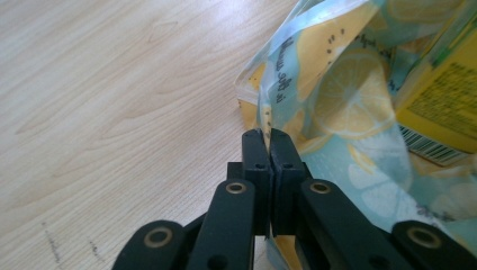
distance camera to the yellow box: 4in
